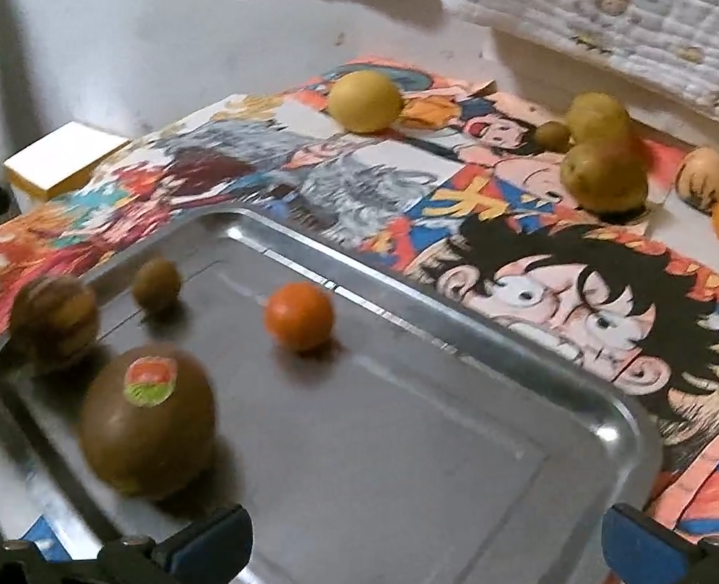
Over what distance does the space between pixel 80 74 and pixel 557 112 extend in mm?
1120

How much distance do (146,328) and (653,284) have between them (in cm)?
29.2

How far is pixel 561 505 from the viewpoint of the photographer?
192 millimetres

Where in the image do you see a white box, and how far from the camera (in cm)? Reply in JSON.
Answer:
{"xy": [64, 157], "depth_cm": 108.2}

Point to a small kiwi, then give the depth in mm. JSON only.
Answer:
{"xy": [157, 285], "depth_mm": 277}

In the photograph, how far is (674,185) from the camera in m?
0.401

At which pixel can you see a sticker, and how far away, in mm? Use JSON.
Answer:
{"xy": [149, 381], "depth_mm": 183}

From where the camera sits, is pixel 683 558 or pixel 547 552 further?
pixel 547 552

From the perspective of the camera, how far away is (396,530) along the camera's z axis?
190 mm

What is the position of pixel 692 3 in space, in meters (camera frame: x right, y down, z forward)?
(0.246, -0.240, 0.324)

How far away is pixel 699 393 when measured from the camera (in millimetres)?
234

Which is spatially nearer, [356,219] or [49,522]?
[49,522]

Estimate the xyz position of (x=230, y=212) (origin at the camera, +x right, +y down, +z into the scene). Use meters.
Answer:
(-0.084, -0.053, 0.345)

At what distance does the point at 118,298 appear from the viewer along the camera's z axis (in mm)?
296

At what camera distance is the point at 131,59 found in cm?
93.0

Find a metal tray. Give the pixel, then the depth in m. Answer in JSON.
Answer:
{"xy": [566, 458], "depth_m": 0.209}

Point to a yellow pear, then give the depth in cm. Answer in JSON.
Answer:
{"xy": [363, 98], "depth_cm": 42.6}

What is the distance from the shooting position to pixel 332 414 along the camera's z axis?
23.3 centimetres

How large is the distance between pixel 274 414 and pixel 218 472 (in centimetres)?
3.7

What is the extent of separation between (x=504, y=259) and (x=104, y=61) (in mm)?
1053

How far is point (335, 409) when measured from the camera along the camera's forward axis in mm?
235

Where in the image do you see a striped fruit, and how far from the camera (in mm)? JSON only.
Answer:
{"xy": [54, 322], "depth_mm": 231}

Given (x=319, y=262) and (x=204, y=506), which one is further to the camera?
(x=319, y=262)
